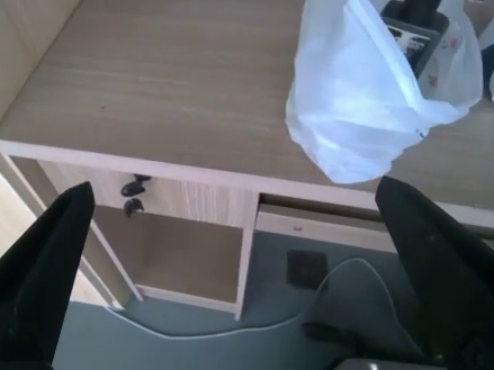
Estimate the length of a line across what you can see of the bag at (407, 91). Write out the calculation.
Real span ≈ 19.4 cm
Edge pixels: (290, 91), (482, 91)
Apparent span = 482 - 290 = 192 px
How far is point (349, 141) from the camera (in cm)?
32.2
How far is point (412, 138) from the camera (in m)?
0.351
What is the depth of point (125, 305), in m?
1.025
